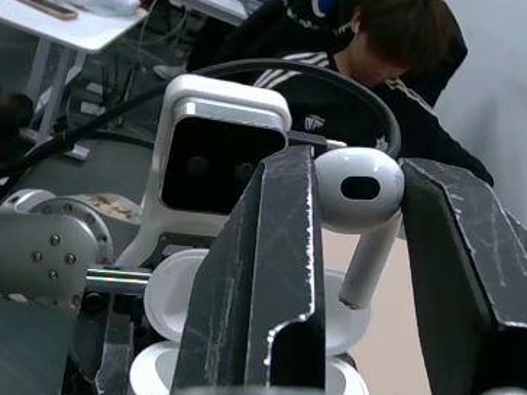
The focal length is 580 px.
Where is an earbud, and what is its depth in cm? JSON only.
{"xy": [359, 180], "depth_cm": 9.0}
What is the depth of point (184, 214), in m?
0.204
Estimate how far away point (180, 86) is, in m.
0.197
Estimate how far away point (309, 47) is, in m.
1.341
